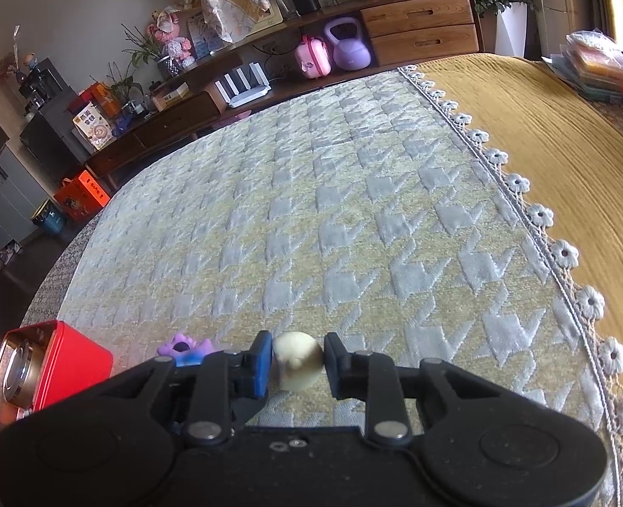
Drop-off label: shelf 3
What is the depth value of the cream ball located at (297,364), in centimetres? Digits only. 12.6
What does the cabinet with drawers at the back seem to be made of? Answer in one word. Wood
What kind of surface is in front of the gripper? A patterned cloth with a flower-trimmed edge
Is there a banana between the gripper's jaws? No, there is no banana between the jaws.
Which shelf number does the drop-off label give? Shelf 3
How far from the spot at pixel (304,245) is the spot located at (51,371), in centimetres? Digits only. 21.9
